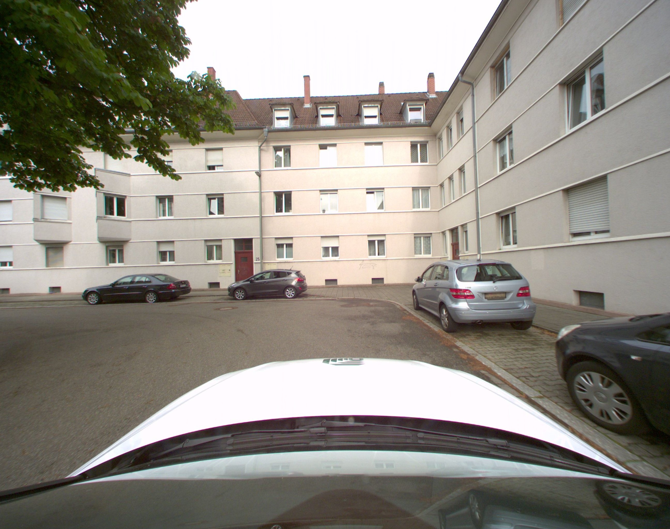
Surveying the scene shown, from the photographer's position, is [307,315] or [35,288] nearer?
[307,315]

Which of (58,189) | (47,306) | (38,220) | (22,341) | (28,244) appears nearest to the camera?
(22,341)

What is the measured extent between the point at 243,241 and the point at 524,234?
15008mm

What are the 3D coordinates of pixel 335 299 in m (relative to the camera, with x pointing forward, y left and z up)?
(11.48, 0.19, -1.64)

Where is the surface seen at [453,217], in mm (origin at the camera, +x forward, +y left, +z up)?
(14105, -6414, 2555)

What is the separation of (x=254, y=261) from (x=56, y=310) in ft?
29.3

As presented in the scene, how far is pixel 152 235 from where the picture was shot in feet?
54.2

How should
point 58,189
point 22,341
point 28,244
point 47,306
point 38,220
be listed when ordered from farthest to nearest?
point 28,244 > point 38,220 > point 47,306 > point 58,189 > point 22,341

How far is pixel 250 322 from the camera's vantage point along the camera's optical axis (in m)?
6.86

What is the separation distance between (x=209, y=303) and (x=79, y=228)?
42.7 ft

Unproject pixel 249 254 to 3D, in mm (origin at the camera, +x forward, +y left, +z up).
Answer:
(16652, 5992, 553)

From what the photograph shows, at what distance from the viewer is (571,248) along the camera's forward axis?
22.6 feet

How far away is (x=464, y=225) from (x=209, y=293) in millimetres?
14878

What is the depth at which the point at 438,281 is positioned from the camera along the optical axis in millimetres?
6054

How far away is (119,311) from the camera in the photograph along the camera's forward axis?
9954 millimetres

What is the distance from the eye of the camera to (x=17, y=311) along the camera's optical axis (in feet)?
36.3

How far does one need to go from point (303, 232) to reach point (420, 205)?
25.9 feet

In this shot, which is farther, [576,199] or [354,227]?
[354,227]

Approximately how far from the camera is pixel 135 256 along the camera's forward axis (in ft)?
54.4

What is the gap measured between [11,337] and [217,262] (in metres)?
10.5

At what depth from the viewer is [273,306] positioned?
9.60 metres

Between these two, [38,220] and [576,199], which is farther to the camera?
[38,220]

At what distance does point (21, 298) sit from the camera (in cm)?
1539
